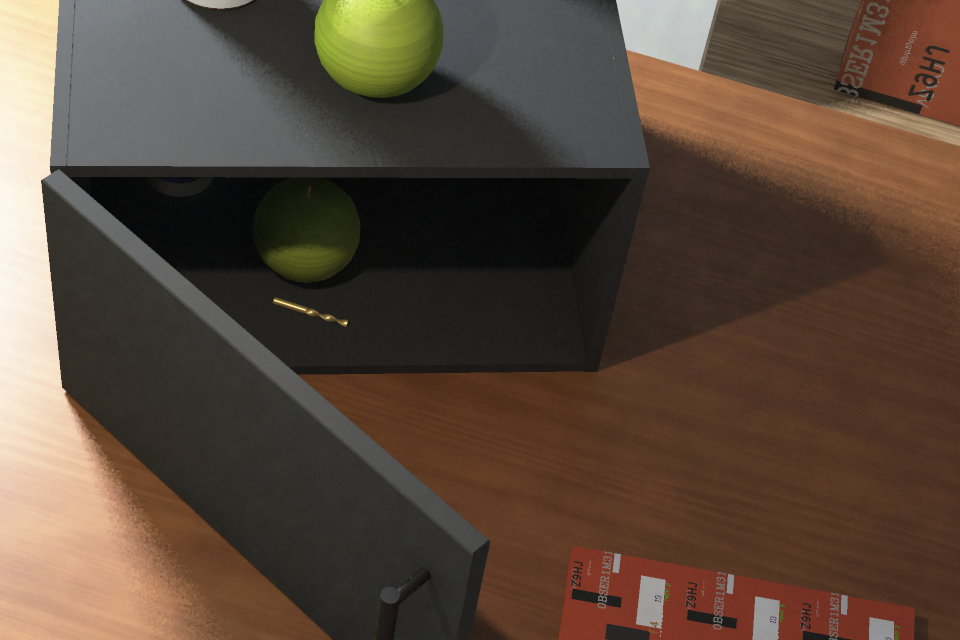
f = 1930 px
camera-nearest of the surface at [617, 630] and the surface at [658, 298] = surface at [617, 630]
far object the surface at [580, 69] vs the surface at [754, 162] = surface at [754, 162]
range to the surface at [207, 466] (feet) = 4.1
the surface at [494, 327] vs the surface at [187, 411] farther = surface at [494, 327]
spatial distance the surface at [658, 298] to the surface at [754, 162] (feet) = 0.6
